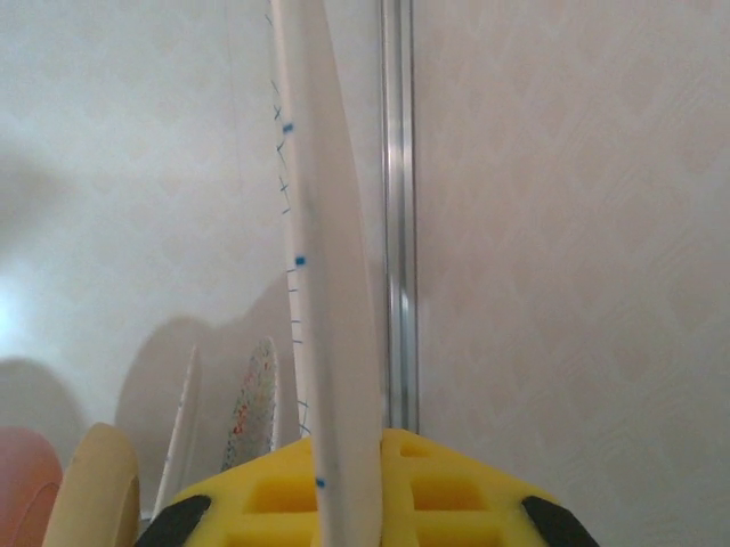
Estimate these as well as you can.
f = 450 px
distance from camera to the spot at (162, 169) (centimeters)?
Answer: 45.9 centimetres
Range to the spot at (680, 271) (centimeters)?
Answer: 21.9 centimetres
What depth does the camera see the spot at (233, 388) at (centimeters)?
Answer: 50.7 centimetres
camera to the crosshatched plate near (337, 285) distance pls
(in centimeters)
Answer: 6.0 centimetres
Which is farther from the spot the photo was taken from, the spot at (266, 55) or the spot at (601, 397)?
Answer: the spot at (266, 55)
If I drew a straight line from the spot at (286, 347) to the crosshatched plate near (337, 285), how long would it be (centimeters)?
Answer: 47.8 centimetres
